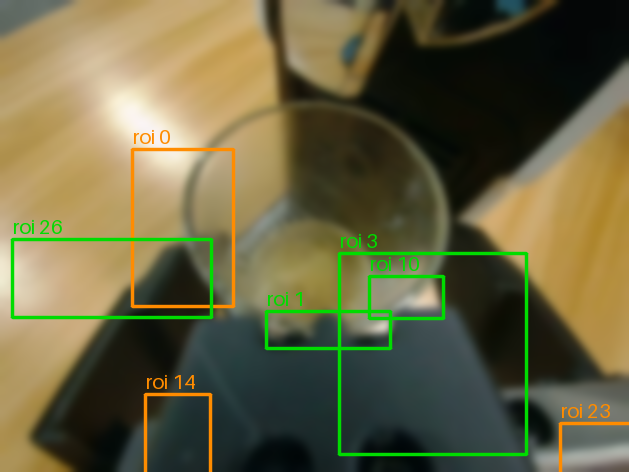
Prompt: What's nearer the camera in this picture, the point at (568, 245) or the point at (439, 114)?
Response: the point at (439, 114)

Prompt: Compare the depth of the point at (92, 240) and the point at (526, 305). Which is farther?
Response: the point at (92, 240)

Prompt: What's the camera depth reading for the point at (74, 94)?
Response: around 22.8cm

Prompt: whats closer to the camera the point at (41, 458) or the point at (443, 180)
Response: the point at (443, 180)

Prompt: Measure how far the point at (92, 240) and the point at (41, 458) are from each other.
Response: around 11.8cm

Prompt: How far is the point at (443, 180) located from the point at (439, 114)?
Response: around 2.5cm

